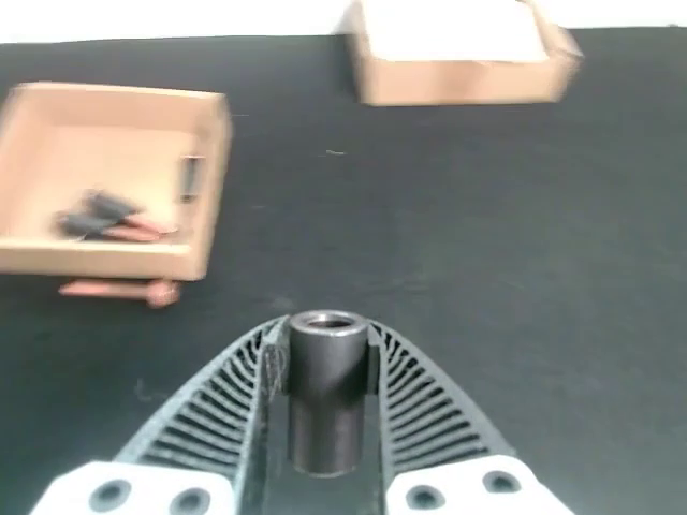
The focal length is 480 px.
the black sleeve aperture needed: 2 centimetres.
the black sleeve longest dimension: 4 centimetres.
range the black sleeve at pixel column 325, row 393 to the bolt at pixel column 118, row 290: 27 centimetres.
